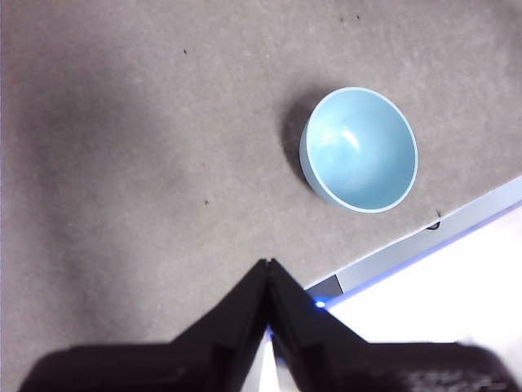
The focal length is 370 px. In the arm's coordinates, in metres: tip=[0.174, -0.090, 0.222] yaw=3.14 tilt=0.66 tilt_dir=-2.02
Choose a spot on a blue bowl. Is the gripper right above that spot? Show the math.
Blue bowl: at (357, 147)
Spot straight below the gripper: (190, 284)
Error right in the picture: about 0.171 m
Error up in the picture: about 0.140 m
Picture right, in the arm's axes = (cos(yaw), sin(yaw)) = (cos(3.14), sin(3.14)) = (-1.000, 0.002)
Picture up, in the arm's axes = (-sin(yaw), cos(yaw)) = (-0.002, -1.000)
Move = error right * picture right + error up * picture up = 0.171 * (-1.000, 0.002) + 0.140 * (-0.002, -1.000) = (-0.171, -0.140) m
Goal = tip + move = (0.174, -0.090) + (-0.171, -0.140) = (0.003, -0.230) m
Distance to move = sqrt((-0.171)^2 + (-0.140)^2) = 0.221 m
Lined up (within 0.02 m)? 0.221 >= 0.02, so no
